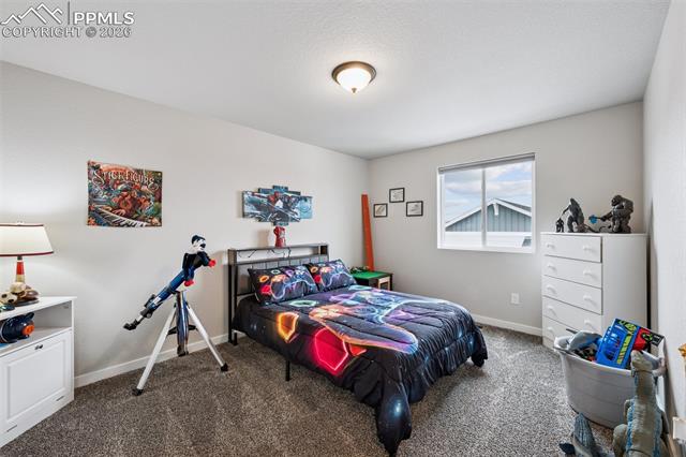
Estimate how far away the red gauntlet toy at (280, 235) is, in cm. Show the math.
Edges: (279, 225), (280, 247)
Real size ≈ 27.3 cm
Size in the image = √((280 - 279)² + (247 - 225)²) = 22 px
Focal length ≈ 270 px
Depth = focal length × real size / size in the image = 270 × 27.3 / 22 = 335.0 cm
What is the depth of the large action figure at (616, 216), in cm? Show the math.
Edges: (617, 194), (617, 233)
Real size ≈ 33.2 cm
Size in the image = 233 - 194 = 39 px
Depth = focal length × real size / size in the image = 270 × 33.2 / 39 = 229.8 cm
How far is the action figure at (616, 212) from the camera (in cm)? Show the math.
Edges: (617, 194), (617, 233)
Real size ≈ 33.0 cm
Size in the image = 233 - 194 = 39 px
Depth = focal length × real size / size in the image = 270 × 33.0 / 39 = 228.5 cm
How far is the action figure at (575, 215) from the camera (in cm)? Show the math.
Edges: (570, 198), (584, 232)
Real size ≈ 35.8 cm
Size in the image = √((584 - 570)² + (232 - 198)²) = 37 px
Depth = focal length × real size / size in the image = 270 × 35.8 / 37 = 261.2 cm
